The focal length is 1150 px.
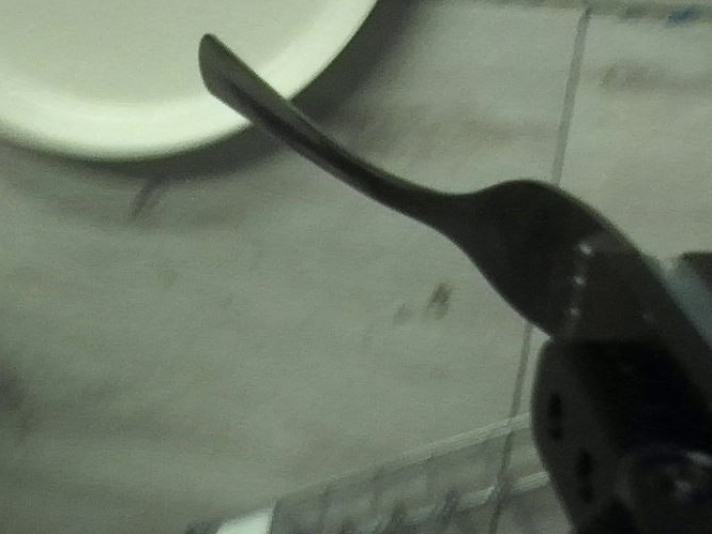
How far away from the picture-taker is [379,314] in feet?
1.743

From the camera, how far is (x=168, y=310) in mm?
539

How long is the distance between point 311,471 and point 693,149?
0.737ft

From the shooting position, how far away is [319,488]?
562 mm

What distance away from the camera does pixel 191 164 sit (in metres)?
0.514

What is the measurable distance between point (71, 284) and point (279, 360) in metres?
0.106

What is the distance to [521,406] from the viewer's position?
21.26 inches

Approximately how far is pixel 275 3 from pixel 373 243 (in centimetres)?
11.2

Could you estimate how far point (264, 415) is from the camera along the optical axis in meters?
0.553

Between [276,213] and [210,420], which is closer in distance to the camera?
[276,213]

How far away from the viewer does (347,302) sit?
530 mm

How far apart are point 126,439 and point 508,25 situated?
10.39 inches

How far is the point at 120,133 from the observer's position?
49.6 cm

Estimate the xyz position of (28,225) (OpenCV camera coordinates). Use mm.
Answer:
(-154, -20, 529)

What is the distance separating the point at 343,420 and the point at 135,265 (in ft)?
0.402

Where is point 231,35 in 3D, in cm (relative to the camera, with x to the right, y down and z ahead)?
(-5.3, -9.7, 49.1)

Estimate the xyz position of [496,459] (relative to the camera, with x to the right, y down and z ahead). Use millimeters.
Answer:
(64, 91, 550)

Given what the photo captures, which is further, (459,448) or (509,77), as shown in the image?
(459,448)

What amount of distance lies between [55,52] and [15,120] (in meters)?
0.034

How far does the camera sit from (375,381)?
543 mm
